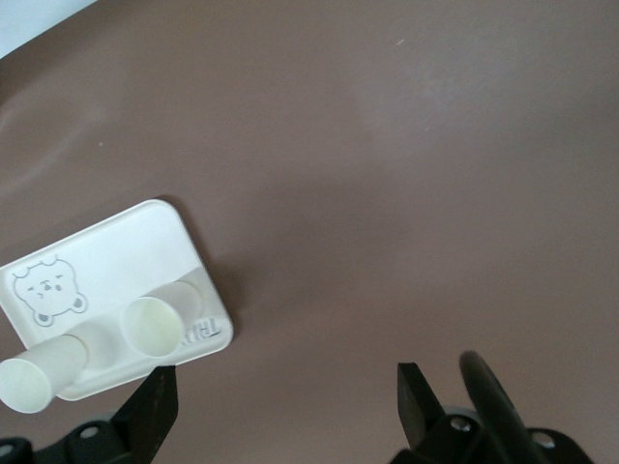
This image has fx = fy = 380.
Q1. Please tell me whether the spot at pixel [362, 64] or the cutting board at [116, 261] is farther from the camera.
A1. The cutting board at [116, 261].

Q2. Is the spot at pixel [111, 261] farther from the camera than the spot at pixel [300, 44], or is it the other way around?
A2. The spot at pixel [111, 261].

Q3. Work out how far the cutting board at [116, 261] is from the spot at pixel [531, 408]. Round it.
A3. Approx. 58 centimeters.

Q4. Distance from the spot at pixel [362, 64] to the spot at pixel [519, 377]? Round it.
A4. Approx. 44 centimeters.

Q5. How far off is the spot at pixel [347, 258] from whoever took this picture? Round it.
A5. Approx. 47 centimeters.

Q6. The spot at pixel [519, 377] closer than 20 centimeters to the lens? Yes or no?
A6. No.

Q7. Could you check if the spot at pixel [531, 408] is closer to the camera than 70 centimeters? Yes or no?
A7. Yes.

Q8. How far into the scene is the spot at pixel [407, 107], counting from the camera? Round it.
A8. Approx. 42 centimeters.

